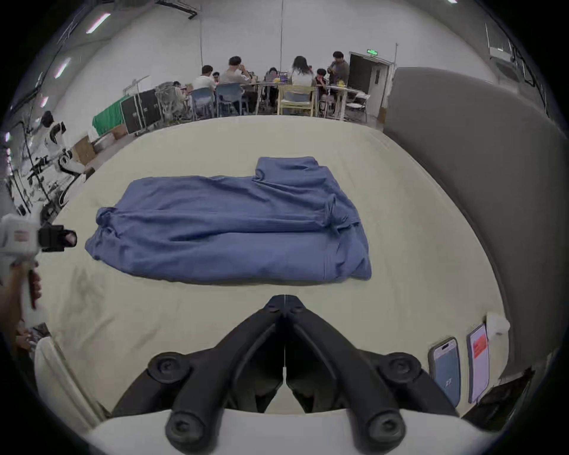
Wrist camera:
Measure the spot at (235, 184) to the spot at (224, 302), straight line. [cm] Round it.

27 cm.

How far does the spot at (220, 184) sit from the spot at (231, 297), in cm? Round it.

27 cm.

Work out how far the spot at (235, 184) is from the camera's viewpoint. [cm] Round it.

38 cm.

Who's closer to the camera, the spot at (224, 302) or the spot at (412, 270)?

The spot at (224, 302).

Please report the distance between the lens and the spot at (236, 307). [cm] Round it.

21 cm.

